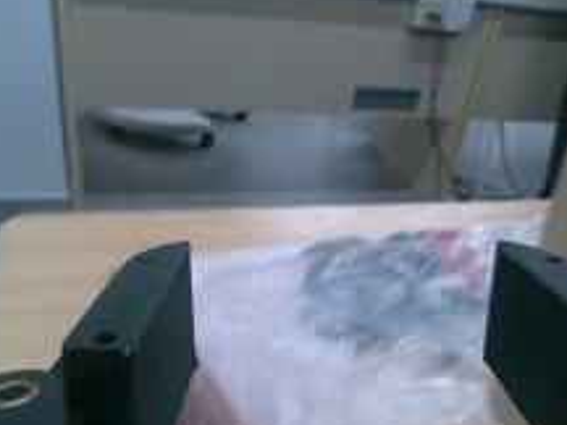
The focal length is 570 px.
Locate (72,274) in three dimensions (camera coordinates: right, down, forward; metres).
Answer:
(-0.161, 0.047, 0.432)

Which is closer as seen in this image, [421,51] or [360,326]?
[360,326]

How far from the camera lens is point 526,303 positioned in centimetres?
9.1

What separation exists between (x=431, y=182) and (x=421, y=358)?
1.597m

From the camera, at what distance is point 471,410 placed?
1.182 feet

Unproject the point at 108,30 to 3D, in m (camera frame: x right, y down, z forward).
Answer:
(-0.424, -0.441, 1.415)

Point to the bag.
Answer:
[318, 381]

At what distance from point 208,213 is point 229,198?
1.286 m

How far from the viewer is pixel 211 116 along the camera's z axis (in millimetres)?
2355

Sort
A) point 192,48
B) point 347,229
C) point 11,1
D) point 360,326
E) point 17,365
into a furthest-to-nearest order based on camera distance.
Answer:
point 192,48 > point 11,1 > point 347,229 > point 360,326 > point 17,365

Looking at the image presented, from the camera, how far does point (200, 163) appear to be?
6.630 ft

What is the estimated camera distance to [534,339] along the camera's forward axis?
0.288 ft

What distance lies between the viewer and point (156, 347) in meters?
0.078

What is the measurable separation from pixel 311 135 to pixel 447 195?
688mm

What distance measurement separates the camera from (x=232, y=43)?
1503 millimetres

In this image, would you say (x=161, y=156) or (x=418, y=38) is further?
(x=161, y=156)

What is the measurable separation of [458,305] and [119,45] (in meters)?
1.222

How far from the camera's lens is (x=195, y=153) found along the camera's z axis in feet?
6.848
